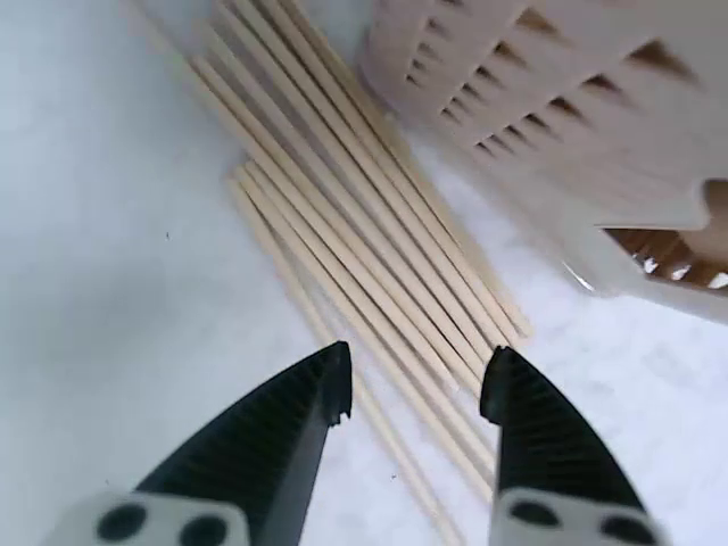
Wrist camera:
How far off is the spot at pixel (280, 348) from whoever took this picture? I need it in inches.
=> about 8.3 inches
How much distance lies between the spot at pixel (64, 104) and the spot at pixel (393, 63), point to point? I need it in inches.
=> about 5.1 inches
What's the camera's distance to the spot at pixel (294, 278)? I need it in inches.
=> about 8.1 inches
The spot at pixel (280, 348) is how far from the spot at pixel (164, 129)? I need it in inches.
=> about 3.9 inches
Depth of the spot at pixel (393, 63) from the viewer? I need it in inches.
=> about 6.7 inches
